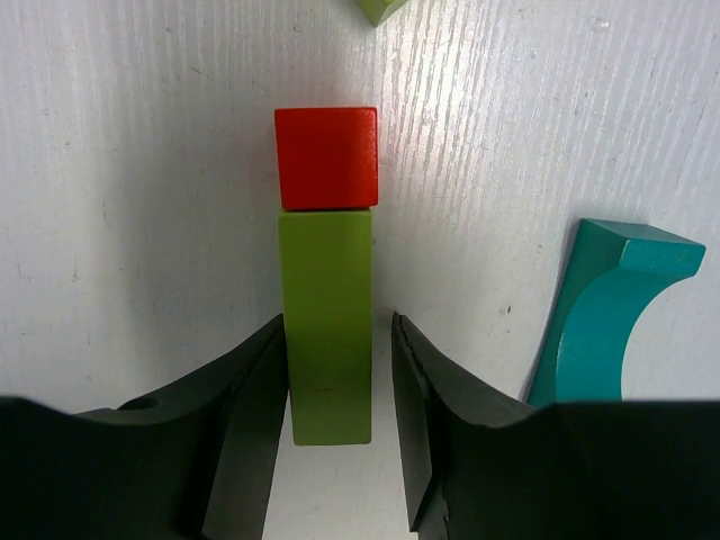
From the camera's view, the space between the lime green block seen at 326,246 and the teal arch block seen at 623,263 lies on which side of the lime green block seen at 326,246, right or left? Right.
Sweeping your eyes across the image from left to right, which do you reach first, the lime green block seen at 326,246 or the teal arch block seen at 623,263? The lime green block.
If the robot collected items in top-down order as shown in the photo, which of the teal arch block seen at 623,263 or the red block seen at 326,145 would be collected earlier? The red block.
